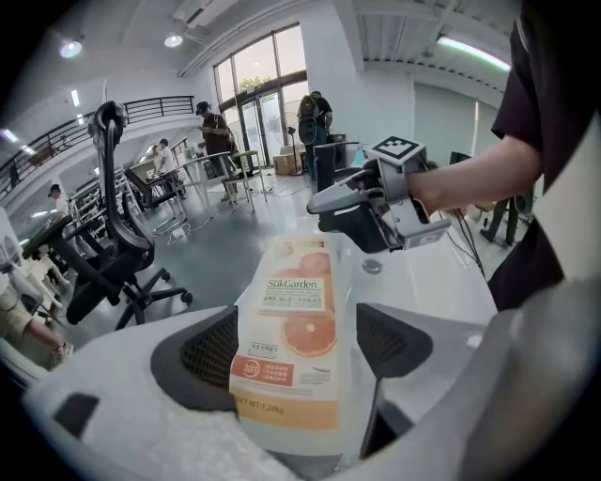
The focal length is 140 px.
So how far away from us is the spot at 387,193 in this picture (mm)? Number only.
151
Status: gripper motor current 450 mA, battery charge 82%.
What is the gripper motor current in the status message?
450 mA
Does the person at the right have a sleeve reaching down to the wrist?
No, their forearm is bare.
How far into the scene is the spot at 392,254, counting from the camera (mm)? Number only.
396
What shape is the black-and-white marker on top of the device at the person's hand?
Square
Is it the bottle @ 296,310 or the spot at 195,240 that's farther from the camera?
spot at 195,240
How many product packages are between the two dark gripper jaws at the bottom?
Just one
